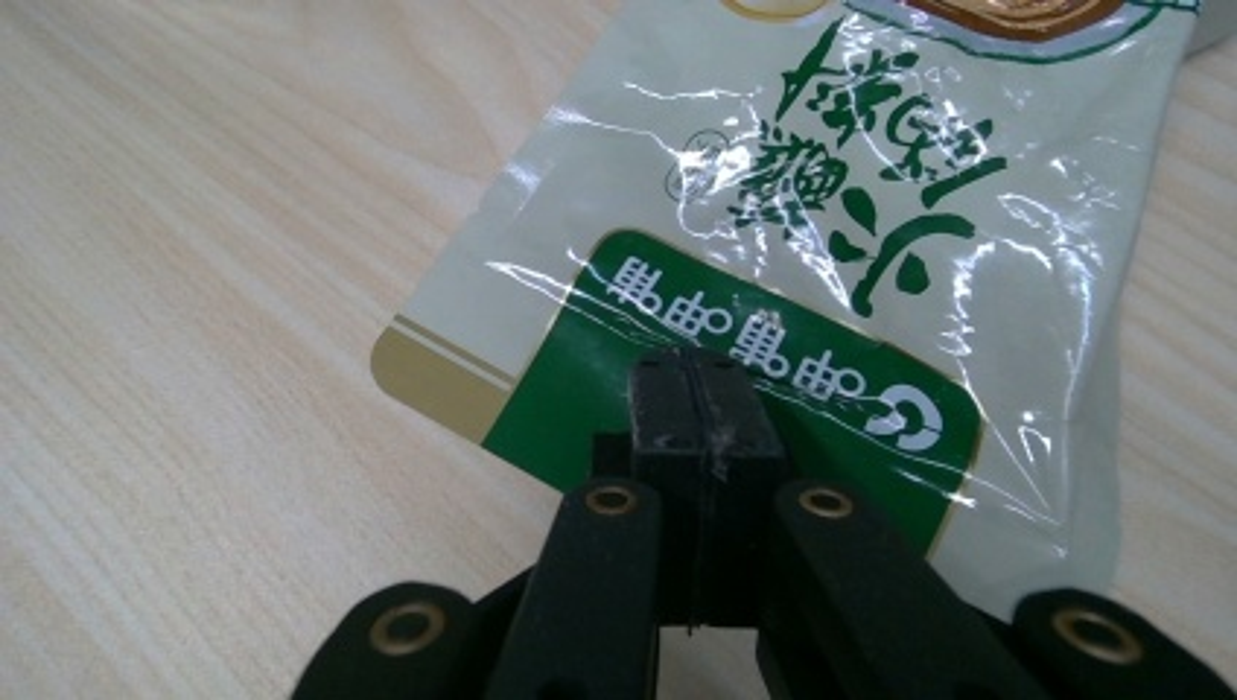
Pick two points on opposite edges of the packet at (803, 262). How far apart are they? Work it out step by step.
Real size ≈ 12.6 cm
Edges: (479, 212), (1110, 310)
Size in the image = √((1110 - 479)² + (310 - 212)²) = 639 px
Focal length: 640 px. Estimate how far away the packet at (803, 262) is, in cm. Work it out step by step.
Depth = focal length · real size / size in the image = 640 · 12.6 / 639 = 12.6 cm
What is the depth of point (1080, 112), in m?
0.139
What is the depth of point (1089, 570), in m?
0.108
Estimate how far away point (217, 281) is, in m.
0.124
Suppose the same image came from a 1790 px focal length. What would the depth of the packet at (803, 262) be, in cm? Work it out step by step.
Depth = focal length · real size / size in the image = 1790 · 12.6 / 639 = 35.3 cm
